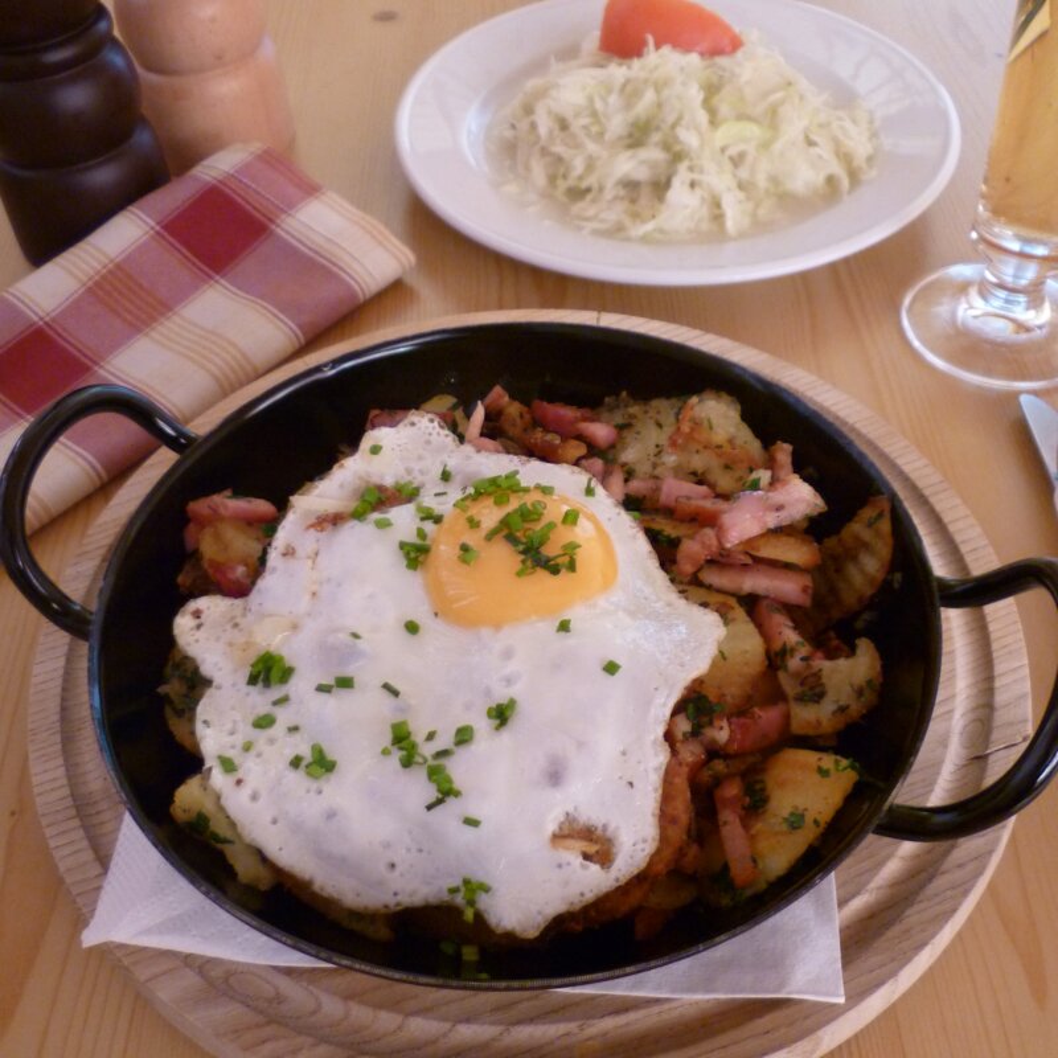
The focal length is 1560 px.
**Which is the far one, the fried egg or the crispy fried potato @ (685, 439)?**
The crispy fried potato

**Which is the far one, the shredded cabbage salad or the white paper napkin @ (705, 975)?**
The shredded cabbage salad

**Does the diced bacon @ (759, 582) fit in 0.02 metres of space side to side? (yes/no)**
Yes

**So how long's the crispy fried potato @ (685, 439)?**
Roughly 0.047 metres

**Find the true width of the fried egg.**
Roughly 0.118 metres

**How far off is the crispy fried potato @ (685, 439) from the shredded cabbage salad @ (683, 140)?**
Roughly 0.189 metres

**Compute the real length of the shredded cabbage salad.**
Roughly 0.139 metres

